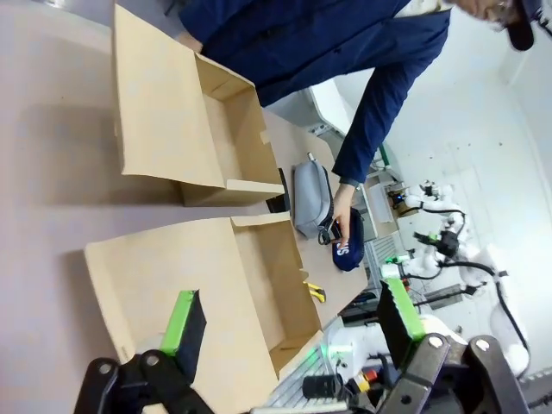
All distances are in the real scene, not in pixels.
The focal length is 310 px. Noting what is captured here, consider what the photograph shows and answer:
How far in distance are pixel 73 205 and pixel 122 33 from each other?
0.665 ft

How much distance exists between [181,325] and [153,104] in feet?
0.941

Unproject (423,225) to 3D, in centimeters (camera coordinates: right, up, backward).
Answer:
(151.4, -14.3, -295.6)

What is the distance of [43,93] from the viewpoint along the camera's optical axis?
0.292 metres

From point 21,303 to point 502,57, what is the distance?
3.759 metres

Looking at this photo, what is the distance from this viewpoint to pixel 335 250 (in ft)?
3.151

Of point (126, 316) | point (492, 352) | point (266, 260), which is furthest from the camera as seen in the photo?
point (266, 260)

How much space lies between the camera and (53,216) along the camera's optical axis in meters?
0.284

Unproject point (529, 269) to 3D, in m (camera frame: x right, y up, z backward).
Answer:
(2.590, -0.593, -2.409)

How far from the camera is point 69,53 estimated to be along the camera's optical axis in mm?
333

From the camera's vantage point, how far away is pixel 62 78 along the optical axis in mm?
320

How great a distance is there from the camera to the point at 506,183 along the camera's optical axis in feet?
8.533

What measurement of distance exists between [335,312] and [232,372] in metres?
0.559

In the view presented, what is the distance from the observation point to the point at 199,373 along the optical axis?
0.982 feet

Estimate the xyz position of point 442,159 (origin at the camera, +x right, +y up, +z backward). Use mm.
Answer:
(1754, 544, -2956)

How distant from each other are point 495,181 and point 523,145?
53.8 cm

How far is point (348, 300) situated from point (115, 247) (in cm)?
79.9

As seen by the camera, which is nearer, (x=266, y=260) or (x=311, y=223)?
(x=266, y=260)

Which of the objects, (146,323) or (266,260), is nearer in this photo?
(146,323)

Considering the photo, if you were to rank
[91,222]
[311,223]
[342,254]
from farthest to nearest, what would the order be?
[342,254] > [311,223] > [91,222]

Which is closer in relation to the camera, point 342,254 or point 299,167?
point 299,167

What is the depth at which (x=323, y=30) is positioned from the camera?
1.842ft

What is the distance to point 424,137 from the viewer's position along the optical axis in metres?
3.049
